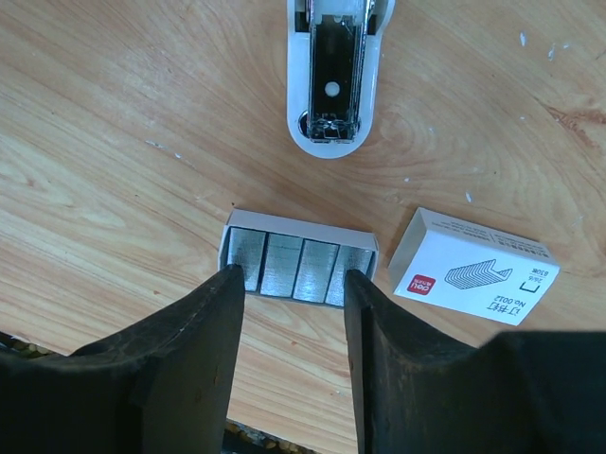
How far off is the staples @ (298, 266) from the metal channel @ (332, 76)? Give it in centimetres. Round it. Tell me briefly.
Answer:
About 7 cm.
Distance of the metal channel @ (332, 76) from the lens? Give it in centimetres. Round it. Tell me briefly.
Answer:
Somewhere near 12 cm.
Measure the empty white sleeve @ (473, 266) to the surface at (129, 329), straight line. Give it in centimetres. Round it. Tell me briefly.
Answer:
11 cm
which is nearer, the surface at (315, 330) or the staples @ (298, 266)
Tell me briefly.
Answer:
That's the staples @ (298, 266).
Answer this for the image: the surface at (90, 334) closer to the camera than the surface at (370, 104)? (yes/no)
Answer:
No
